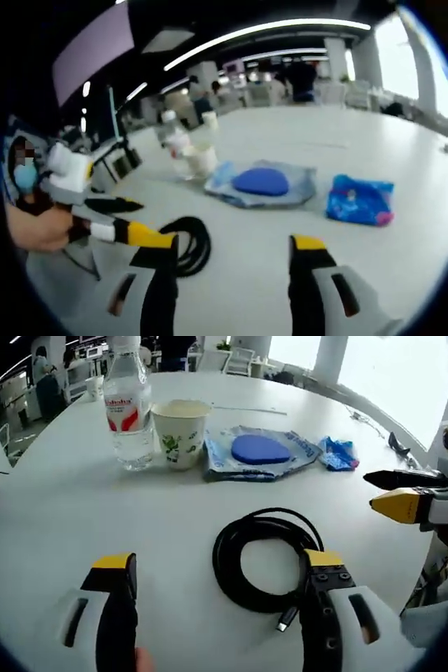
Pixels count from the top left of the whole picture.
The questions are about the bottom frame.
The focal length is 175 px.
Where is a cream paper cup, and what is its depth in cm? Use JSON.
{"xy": [182, 433], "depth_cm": 19.5}
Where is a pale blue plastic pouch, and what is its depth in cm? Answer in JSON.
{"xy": [225, 466], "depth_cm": 23.7}
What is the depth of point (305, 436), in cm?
38.2
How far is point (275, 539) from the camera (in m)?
0.17
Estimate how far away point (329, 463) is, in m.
0.29
